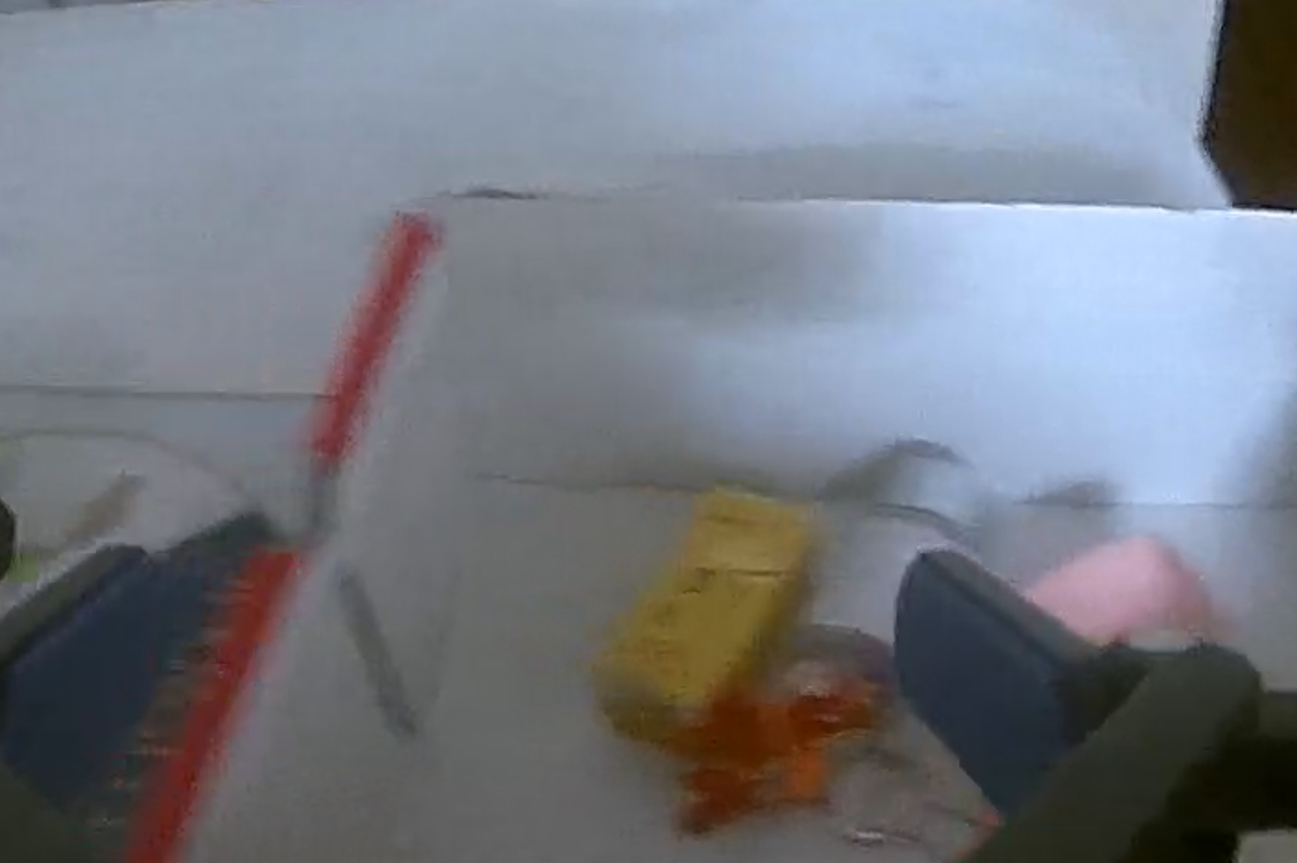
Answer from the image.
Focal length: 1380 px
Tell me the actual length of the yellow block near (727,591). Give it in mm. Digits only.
75
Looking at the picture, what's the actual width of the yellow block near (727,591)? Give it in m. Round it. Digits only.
0.03
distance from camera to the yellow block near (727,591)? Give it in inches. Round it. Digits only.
14
